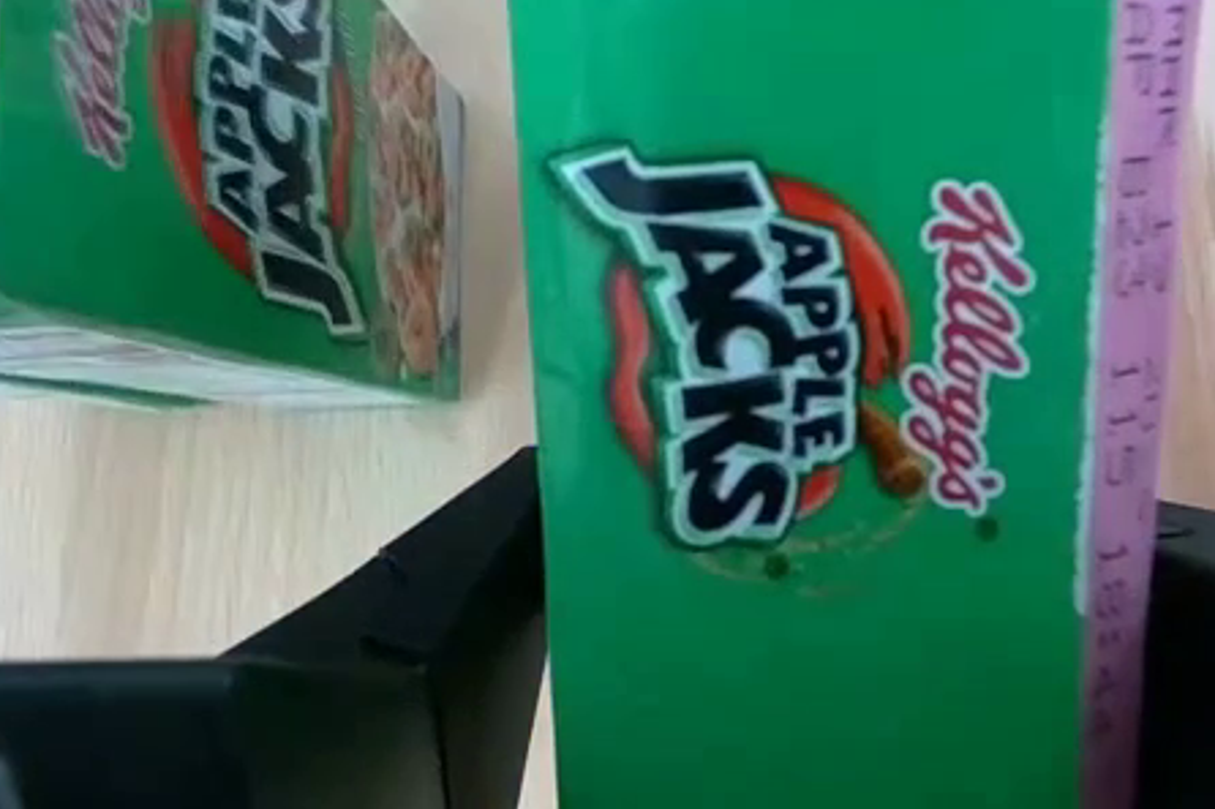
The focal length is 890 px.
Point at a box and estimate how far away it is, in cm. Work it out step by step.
Location: (854, 34)
Endpoints: (532, 324), (1167, 324)
Apparent size = 1167 - 532 = 635 px
Physical size ≈ 3.6 cm
Distance from the camera = focal length · physical size / apparent size = 890 · 3.6 / 635 = 5.0 cm
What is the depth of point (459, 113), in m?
0.207
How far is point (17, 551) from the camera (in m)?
0.206
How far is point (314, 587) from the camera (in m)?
0.191
